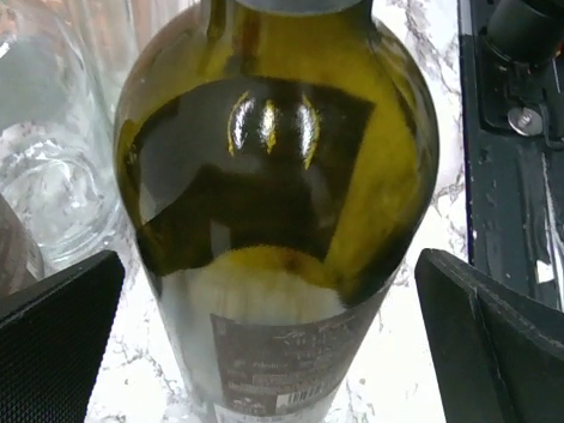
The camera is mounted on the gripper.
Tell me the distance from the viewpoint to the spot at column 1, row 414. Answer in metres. Approx. 0.090 m.
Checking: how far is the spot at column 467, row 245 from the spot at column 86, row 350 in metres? Approx. 0.305 m.
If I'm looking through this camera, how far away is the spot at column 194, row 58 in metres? Approx. 0.090 m.
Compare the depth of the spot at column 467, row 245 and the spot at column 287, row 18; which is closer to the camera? The spot at column 287, row 18.
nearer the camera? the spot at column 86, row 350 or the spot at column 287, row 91 The spot at column 287, row 91.
